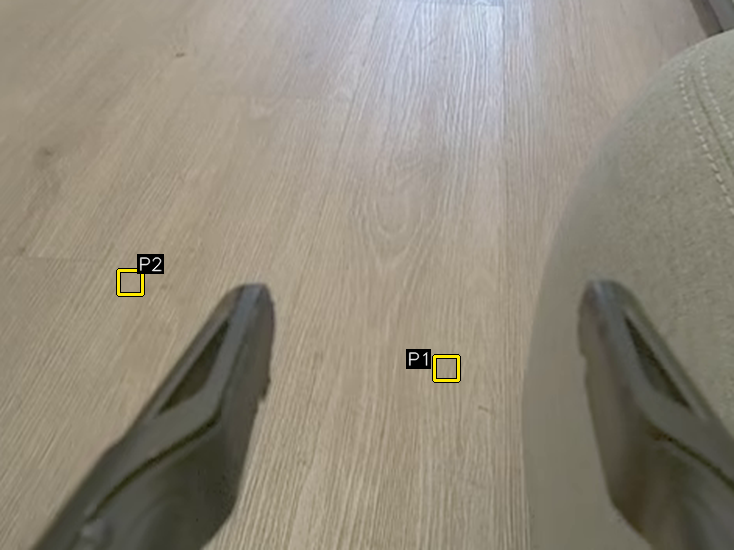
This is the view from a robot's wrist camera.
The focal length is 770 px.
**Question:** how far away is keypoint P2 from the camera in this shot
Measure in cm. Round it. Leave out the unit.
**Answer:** 71

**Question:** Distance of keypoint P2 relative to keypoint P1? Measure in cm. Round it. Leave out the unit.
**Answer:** 29

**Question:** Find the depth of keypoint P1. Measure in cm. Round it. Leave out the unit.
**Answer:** 62

